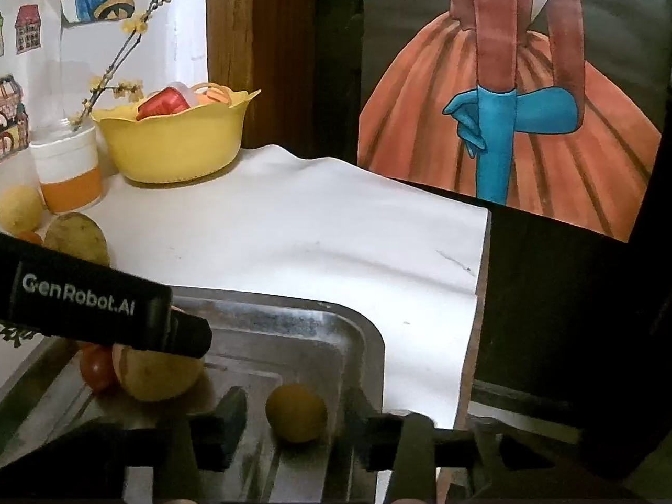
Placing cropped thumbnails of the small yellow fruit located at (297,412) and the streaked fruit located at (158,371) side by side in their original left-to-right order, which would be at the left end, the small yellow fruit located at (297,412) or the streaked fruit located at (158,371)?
The streaked fruit
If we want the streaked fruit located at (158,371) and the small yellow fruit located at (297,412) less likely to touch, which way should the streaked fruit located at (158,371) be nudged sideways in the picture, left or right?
Left
